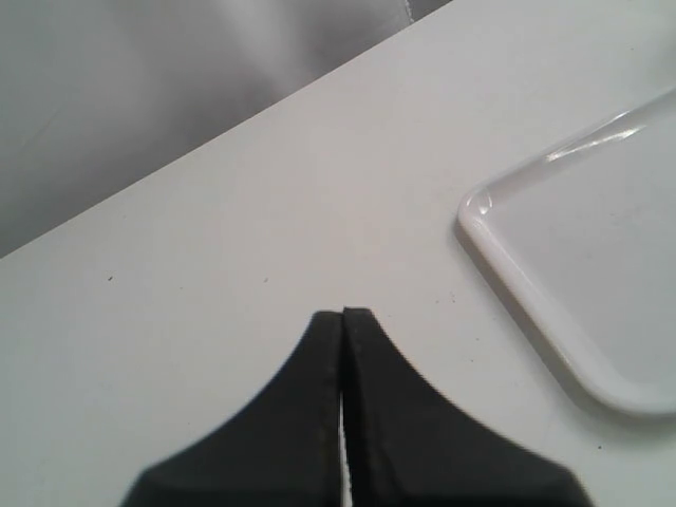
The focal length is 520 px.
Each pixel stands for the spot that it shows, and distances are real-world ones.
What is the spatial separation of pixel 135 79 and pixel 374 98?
288 millimetres

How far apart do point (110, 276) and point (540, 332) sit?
39.6 centimetres

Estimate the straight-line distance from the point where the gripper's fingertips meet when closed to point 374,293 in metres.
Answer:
0.23

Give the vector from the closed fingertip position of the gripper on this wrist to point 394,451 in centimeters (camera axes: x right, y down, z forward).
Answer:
(0.5, -0.6, -5.8)

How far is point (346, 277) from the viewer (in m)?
0.37

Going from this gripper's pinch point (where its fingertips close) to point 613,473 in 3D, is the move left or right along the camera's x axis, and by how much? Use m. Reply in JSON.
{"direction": "right", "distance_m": 0.112}

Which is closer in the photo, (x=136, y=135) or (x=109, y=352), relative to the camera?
(x=109, y=352)

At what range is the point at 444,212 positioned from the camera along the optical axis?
0.37m

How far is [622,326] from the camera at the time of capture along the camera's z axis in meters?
0.26

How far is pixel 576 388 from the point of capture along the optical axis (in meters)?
0.25

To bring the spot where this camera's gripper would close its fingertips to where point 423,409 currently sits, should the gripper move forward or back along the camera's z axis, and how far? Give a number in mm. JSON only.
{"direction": "back", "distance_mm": 45}

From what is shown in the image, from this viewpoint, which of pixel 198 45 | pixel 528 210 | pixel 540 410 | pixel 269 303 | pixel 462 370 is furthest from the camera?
pixel 198 45

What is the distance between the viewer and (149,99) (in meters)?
0.63

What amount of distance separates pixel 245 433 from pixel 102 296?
1.530 feet

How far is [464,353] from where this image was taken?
0.29 m

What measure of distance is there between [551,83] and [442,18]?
21.5 cm

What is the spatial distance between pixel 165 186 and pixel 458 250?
0.37m

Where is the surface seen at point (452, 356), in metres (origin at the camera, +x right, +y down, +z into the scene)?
(0.064, 0.070, 0.288)

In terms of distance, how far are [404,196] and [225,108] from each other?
34.5cm

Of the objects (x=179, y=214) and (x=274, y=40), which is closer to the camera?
(x=179, y=214)

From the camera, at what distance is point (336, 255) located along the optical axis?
1.284 ft

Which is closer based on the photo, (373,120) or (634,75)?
(634,75)

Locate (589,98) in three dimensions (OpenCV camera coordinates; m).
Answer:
(0.189, -0.098, 0.390)

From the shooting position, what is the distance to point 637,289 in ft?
0.88

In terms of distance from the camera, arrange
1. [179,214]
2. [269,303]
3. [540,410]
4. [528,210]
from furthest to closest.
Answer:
1. [179,214]
2. [269,303]
3. [528,210]
4. [540,410]

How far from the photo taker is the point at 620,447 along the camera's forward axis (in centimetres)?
22.2

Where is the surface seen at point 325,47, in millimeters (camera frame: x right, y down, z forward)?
(-13, -234, 667)
